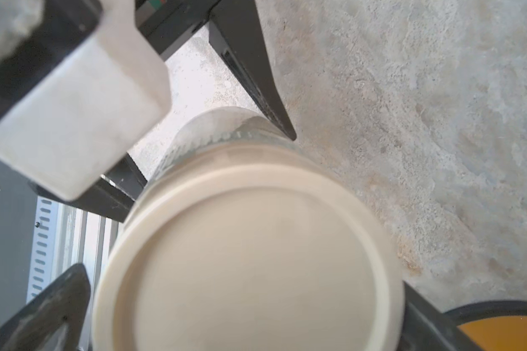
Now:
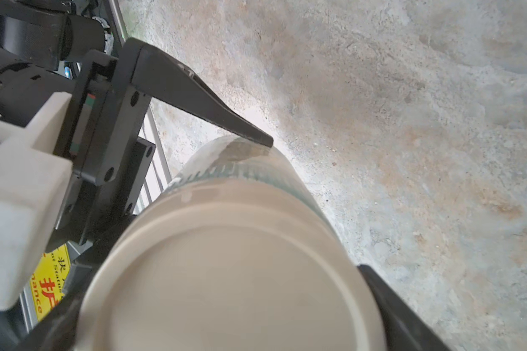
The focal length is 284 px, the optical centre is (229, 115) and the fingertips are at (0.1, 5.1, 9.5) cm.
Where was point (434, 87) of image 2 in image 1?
[407, 150]
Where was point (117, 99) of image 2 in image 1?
[188, 18]
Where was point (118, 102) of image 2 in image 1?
[188, 22]
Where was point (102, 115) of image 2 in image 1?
[165, 25]
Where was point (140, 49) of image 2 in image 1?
out of view
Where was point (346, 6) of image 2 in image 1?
[372, 45]
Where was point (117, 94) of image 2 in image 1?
[190, 13]
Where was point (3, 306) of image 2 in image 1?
[70, 197]
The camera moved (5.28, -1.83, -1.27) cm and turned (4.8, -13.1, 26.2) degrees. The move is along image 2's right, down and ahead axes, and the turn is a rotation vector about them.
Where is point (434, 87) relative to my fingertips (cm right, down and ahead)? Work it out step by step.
Match in image 1: (407, 150)
Lens distortion: small
With the camera's turn undone = (407, 150) rotated by (-4.8, 13.1, -26.2) degrees = (515, 67)
Shift in x = 515 - 434 = 81 px
Pixels from centre = 515 - 229 = 286 px
Depth = (focal length * move right - pixels from centre * move ahead) / shift = (284 * 5.28 - 286 * (-1.27)) / 81 = (1499.52 - (-363.22)) / 81 = 1862.74 / 81 = 23.0 cm
Right of the camera ≈ 16.7 cm
Down from the camera ≈ -2.1 cm
From the fingertips = (right, down, depth) - fingertips = (16.7, -2.1, 23.0) - (0.1, 5.1, 9.5) = (16.6, -7.2, 13.5) cm
Would closing now pinch that exact spot? no
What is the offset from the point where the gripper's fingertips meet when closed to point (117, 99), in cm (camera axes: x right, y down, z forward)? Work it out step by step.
Match in image 1: (188, 18)
Lens distortion: small
With the camera's turn undone = (188, 18) rotated by (-4.8, 13.1, -26.2) degrees = (220, 57)
Shift in x = 220 - 117 = 103 px
Pixels from centre = 220 - 229 = -9 px
Depth = (focal length * move right - pixels from centre * move ahead) / shift = (284 * 5.28 - (-9) * (-1.27)) / 103 = (1499.52 - 11.43) / 103 = 1488.09 / 103 = 14.4 cm
Right of the camera = (x - centre x) * depth / focal length = (117 - 229) * 14.4 / 284 = -5.7 cm
Down from the camera = (y - centre y) * depth / focal length = (99 - 115) * 14.4 / 284 = -0.8 cm
From the fingertips = (right, down, depth) - fingertips = (-5.7, -0.8, 14.4) - (0.1, 5.1, 9.5) = (-5.8, -5.9, 4.9) cm
Would closing now pinch that exact spot? no
